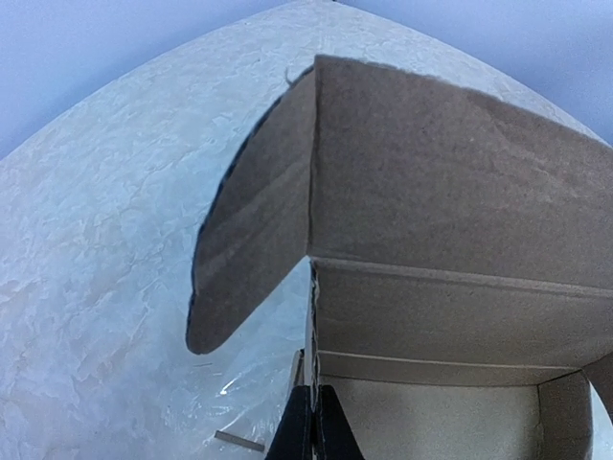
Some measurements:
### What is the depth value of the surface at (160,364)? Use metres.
about 0.195 metres

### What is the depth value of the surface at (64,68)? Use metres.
about 0.321 metres

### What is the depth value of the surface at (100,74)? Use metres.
about 0.371 metres

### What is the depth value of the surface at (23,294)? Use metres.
about 0.210 metres

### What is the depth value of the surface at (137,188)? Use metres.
about 0.274 metres

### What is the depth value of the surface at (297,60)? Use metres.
about 0.400 metres

